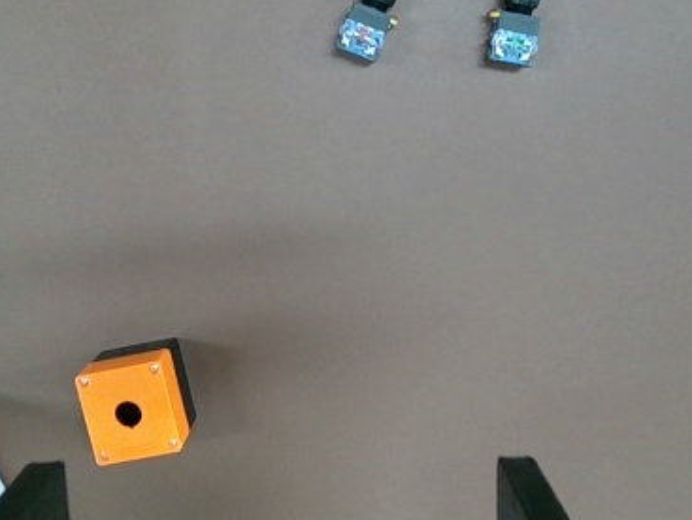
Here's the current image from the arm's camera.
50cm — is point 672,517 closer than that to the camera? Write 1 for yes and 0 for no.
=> 0
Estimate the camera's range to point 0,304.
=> ~63.6cm
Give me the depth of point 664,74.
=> ~59.4cm
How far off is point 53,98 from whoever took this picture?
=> ~60.0cm
